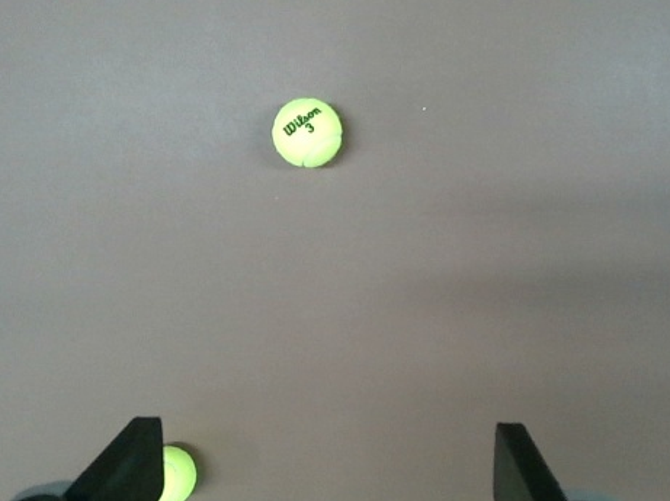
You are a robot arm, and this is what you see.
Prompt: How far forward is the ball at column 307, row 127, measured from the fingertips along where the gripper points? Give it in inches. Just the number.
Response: 15.1

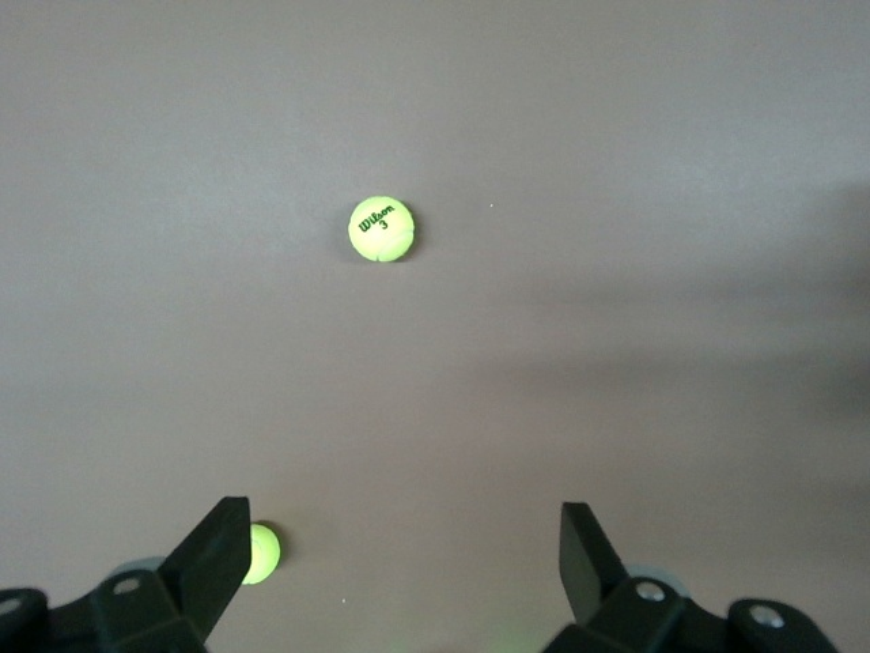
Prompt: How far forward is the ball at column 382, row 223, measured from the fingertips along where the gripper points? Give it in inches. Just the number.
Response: 15.0

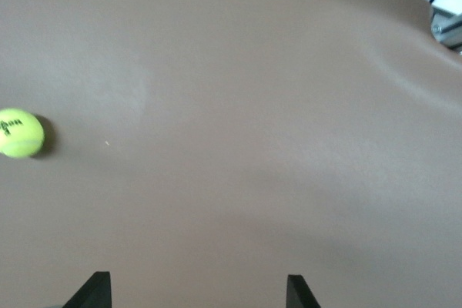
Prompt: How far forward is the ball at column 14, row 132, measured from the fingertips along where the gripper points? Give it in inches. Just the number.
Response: 9.8

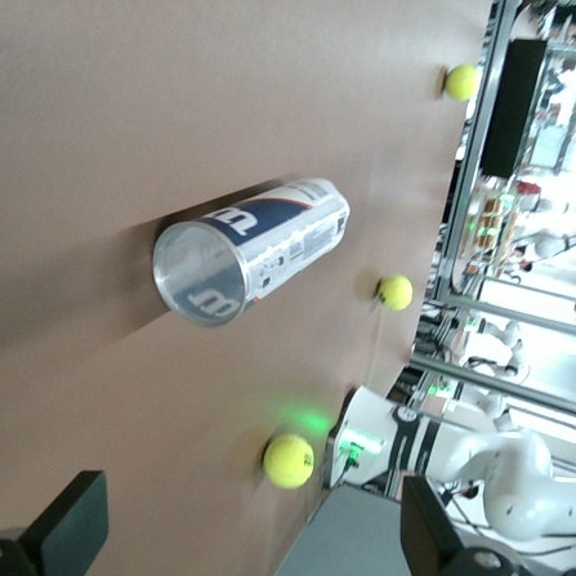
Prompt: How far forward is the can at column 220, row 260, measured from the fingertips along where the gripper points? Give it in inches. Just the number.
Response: 6.8

